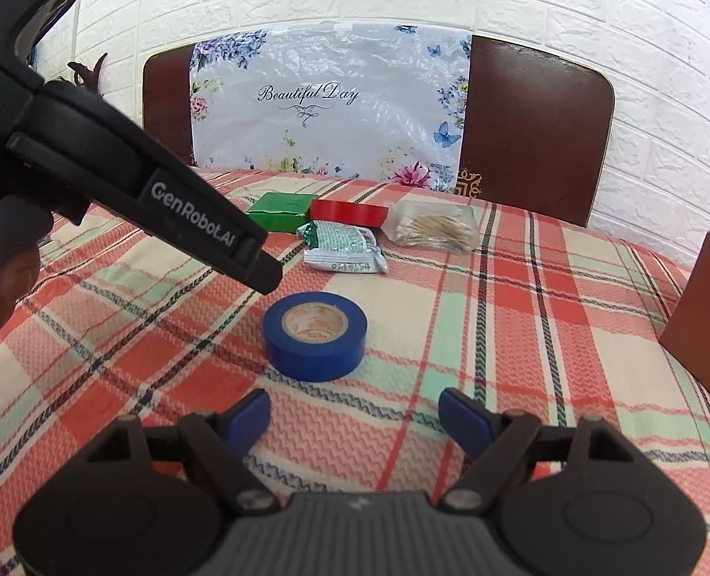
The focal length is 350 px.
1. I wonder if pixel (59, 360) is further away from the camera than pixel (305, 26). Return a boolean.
False
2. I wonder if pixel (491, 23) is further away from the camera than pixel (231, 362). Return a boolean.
True
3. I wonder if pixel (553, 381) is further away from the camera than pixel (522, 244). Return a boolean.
False
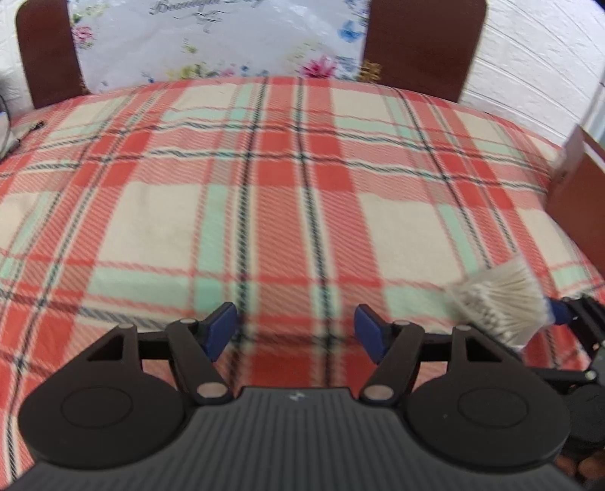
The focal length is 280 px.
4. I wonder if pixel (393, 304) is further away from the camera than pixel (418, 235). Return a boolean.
False
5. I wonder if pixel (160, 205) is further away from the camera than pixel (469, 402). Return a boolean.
True
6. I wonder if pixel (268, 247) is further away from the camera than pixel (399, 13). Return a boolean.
False
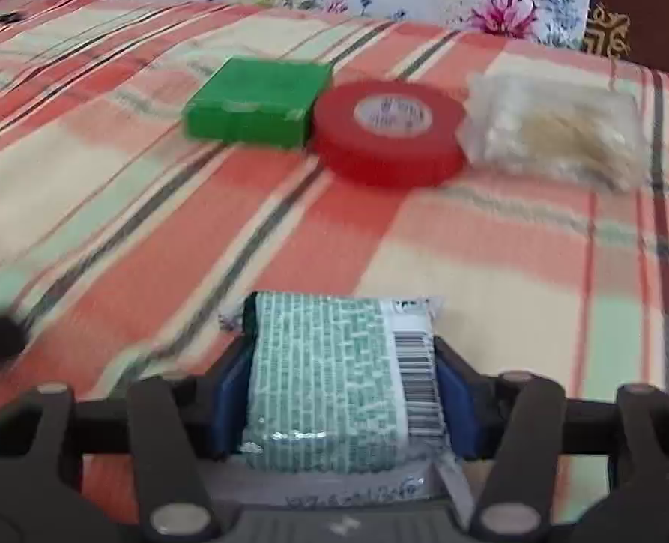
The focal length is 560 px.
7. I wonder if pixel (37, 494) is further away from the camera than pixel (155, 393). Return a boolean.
False
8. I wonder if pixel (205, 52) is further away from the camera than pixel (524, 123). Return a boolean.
True
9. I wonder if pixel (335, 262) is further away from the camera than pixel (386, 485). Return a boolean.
True
